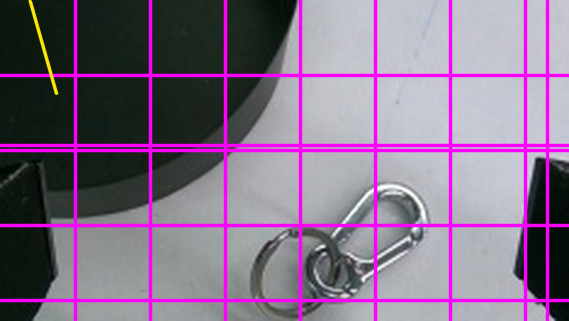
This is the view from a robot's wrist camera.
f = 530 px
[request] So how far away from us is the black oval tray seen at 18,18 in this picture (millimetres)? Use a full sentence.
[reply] The depth of the black oval tray seen at 18,18 is 187 mm.
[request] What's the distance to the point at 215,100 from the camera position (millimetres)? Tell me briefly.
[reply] The depth of the point at 215,100 is 185 mm.
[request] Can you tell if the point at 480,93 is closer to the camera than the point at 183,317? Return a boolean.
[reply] False
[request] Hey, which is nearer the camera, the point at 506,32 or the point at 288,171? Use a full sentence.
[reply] Between the point at 506,32 and the point at 288,171, the one more in the foreground is the point at 288,171.
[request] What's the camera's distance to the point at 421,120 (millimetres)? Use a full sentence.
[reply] The camera sees the point at 421,120 at a depth of 195 mm.
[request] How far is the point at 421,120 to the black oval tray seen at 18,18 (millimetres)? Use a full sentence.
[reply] The segment joining the point at 421,120 and the black oval tray seen at 18,18 has a length of 152 mm.
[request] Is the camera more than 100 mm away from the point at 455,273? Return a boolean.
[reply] True
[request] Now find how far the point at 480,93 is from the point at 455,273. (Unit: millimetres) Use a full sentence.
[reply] The 3D distance between the point at 455,273 and the point at 480,93 comes to 68 mm.
